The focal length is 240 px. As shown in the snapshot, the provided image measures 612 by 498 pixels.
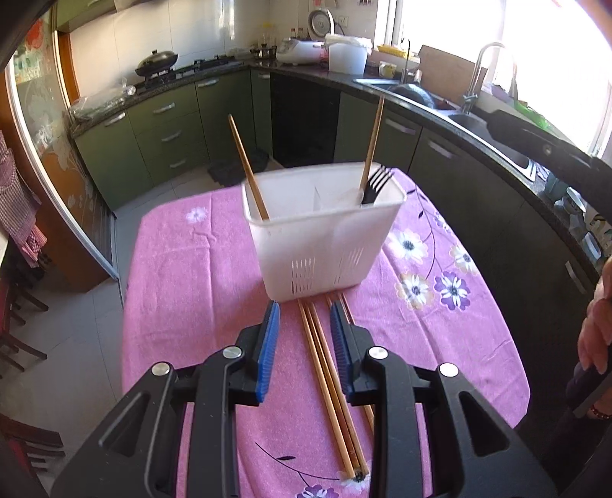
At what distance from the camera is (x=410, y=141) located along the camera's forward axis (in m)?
0.687

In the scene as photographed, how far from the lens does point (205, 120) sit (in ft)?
4.420

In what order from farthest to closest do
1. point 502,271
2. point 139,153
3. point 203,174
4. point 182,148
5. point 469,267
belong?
point 203,174
point 182,148
point 139,153
point 502,271
point 469,267

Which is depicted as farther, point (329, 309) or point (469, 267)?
point (469, 267)

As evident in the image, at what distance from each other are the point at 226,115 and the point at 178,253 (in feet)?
4.880

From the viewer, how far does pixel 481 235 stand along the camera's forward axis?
609mm

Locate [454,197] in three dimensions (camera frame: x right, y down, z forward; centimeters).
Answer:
(49.5, -17.7, 64.5)

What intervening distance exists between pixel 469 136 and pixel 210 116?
60.16 inches

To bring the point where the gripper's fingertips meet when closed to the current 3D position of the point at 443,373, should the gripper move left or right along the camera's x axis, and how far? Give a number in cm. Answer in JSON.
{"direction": "right", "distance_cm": 4.7}

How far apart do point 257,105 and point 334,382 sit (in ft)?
5.645

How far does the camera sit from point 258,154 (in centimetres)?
176.8

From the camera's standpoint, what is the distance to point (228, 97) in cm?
131.5

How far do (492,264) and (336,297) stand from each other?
2.183 ft

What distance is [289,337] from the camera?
0.895 feet

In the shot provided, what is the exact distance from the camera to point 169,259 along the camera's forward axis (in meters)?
0.335

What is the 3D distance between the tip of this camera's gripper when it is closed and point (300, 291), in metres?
0.155

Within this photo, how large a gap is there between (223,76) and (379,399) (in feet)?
5.671

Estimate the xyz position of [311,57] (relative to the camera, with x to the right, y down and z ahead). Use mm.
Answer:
(46, -1118, 1020)

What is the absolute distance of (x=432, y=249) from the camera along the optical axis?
0.363 metres

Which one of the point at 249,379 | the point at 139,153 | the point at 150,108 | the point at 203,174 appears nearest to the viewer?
the point at 249,379

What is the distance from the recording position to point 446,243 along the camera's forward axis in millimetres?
371

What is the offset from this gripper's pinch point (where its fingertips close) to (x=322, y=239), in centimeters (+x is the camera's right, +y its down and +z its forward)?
(1.6, -4.4, 7.6)

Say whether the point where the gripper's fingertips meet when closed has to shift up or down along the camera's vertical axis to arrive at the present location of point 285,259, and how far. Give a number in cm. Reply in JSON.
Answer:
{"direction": "up", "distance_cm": 2.7}

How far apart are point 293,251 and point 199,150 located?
1.658m

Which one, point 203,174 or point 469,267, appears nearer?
point 469,267

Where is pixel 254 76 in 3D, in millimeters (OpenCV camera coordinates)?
(-337, -1184, 1247)
